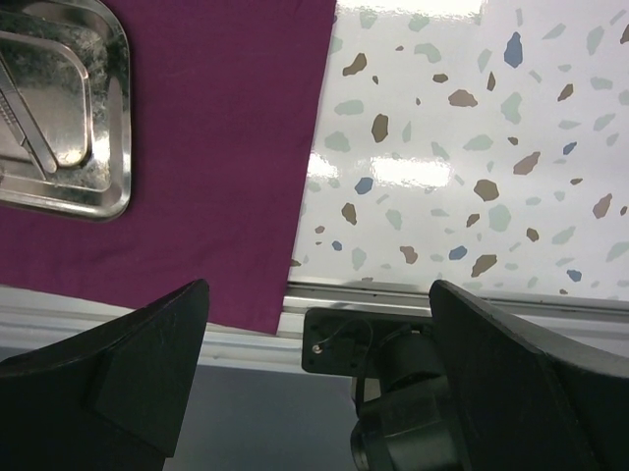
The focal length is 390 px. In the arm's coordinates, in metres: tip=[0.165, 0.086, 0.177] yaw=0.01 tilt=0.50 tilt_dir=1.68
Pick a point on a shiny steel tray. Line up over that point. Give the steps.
Shiny steel tray: pixel (64, 48)
Going straight down, the gripper lands at: (332, 184)
Error right in the picture: about -0.190 m
Error up in the picture: about 0.099 m
Picture right, in the arm's axes = (cos(yaw), sin(yaw)) = (cos(0.01), sin(0.01)) = (1.000, 0.010)
Picture up, in the arm's axes = (-sin(yaw), cos(yaw)) = (-0.010, 1.000)
Move = error right * picture right + error up * picture up = -0.190 * (1.000, 0.010) + 0.099 * (-0.010, 1.000) = (-0.191, 0.097) m
Goal = tip + move = (0.165, 0.086) + (-0.191, 0.097) = (-0.026, 0.183) m
Length of the move = sqrt((-0.191)^2 + 0.097^2) = 0.214 m
Lined up before the move (within 0.02 m)? 0.214 >= 0.02, so no
